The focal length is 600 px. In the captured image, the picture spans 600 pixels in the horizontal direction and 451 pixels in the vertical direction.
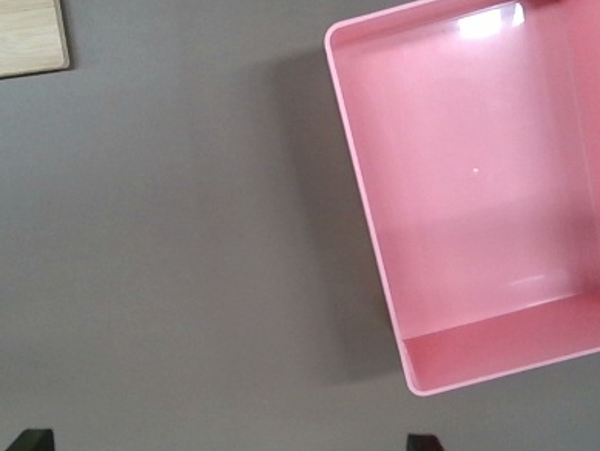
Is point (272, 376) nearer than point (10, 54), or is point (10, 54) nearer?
point (10, 54)

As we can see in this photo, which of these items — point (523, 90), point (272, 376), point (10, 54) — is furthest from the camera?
point (272, 376)

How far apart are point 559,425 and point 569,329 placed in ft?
0.464

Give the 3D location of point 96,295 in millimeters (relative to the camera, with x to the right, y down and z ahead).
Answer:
(-204, 70, 589)

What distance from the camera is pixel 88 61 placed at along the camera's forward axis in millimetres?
549

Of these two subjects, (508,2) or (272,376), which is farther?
(272,376)

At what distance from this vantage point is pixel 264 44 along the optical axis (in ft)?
1.818

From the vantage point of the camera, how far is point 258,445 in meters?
0.625

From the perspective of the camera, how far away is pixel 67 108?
1.823ft

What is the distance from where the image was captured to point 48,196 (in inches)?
22.42

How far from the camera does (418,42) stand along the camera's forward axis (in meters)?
0.559

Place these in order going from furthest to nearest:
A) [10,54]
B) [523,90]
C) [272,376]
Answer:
1. [272,376]
2. [523,90]
3. [10,54]

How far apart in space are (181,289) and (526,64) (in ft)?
1.299

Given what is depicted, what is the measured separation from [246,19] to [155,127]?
0.432ft

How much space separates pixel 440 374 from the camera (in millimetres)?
539

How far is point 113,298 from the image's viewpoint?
59.1cm

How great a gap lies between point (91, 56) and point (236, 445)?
41.7 centimetres

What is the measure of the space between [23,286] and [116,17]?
0.277 metres

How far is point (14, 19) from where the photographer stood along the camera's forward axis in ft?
1.733

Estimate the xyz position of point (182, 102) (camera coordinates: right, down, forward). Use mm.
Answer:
(-111, -116, 560)

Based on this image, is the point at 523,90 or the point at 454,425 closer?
the point at 523,90

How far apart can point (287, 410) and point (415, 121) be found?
0.319m

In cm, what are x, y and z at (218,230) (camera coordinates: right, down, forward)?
(-8.1, 0.5, 58.3)
